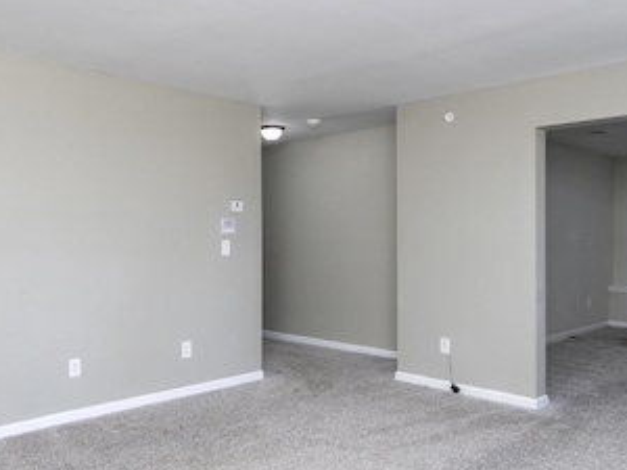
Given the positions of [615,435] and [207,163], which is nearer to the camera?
[615,435]

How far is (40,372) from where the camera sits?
3.89 metres

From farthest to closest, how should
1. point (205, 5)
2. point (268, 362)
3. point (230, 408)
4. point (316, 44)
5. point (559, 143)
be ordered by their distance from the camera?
point (559, 143) > point (268, 362) > point (230, 408) > point (316, 44) > point (205, 5)

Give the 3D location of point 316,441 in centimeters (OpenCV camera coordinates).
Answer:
(1, 125, 368)

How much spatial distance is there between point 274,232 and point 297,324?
114 cm

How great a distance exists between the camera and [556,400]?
4.70 m

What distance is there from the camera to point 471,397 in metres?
4.72

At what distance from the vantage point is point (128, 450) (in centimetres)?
351

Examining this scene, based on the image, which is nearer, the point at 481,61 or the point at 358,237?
the point at 481,61

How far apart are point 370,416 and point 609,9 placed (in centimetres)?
284

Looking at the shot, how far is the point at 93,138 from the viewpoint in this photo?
4163 mm

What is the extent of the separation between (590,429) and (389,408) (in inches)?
51.5

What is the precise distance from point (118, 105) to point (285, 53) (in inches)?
53.0

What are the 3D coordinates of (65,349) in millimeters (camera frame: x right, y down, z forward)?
(-1666, 772, 4014)

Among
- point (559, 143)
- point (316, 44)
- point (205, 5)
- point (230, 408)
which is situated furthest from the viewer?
point (559, 143)

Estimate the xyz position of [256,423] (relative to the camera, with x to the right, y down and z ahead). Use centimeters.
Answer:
(-39, 126, 405)

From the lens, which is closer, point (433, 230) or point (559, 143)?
point (433, 230)

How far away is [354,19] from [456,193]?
207 cm

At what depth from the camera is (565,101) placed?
14.1ft

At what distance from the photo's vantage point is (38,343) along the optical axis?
3881 mm

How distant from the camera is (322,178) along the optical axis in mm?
6834

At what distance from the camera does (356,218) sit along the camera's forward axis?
6.53 meters

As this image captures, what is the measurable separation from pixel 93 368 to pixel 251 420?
1.16 meters
